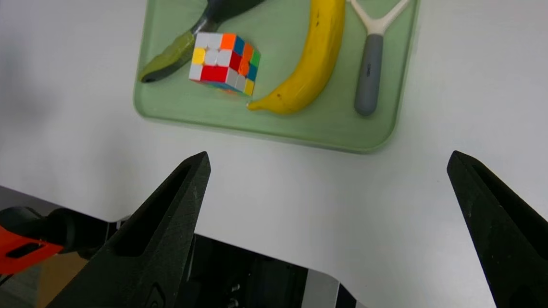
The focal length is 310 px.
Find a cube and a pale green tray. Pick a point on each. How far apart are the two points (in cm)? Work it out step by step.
Cube: at (224, 56), depth ~ 34.3 cm
Pale green tray: at (327, 125), depth ~ 35.6 cm
Gap in the image plane ~ 13.6 cm
Depth gap = 35.6 - 34.3 = 1.3 cm
Distance = sqrt(gap in the image plane**2 + depth gap**2) = sqrt(13.6**2 + 1.3**2) = 13.7 cm
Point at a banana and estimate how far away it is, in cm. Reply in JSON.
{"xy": [295, 94], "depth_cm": 33.6}
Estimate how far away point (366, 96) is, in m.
0.319
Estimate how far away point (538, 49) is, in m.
0.285
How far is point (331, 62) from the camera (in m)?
0.336
